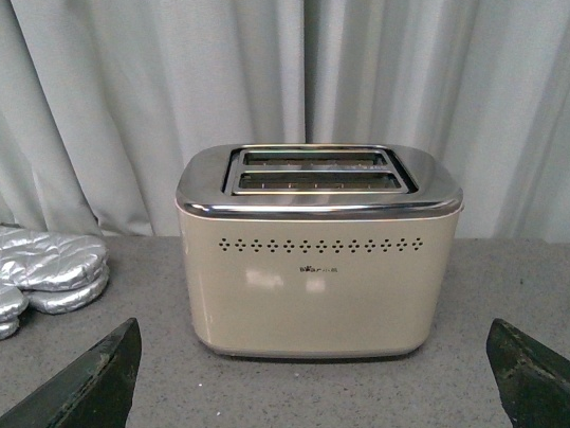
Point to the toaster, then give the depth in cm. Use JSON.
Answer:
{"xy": [318, 255], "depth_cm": 35.5}

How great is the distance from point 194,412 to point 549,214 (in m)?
0.600

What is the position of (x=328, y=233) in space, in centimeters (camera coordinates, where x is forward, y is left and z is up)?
(34.4, -3.5, -1.6)

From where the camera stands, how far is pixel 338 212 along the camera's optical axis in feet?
1.099

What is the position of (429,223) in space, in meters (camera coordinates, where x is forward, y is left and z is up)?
(0.345, -0.117, -0.008)

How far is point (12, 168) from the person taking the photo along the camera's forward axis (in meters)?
0.593

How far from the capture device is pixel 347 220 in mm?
339

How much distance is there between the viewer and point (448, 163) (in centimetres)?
64.8

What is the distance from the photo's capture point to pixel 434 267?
37.0 cm

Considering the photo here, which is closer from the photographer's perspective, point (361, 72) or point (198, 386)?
point (198, 386)

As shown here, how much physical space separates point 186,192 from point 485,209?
468 mm

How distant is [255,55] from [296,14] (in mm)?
70

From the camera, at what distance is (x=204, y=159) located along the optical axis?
1.396 feet

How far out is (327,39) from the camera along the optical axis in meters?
0.524

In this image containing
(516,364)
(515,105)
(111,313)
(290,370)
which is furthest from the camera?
(515,105)

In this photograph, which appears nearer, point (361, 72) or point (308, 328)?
point (308, 328)

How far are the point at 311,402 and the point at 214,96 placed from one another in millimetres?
370

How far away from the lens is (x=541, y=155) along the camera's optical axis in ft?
1.960
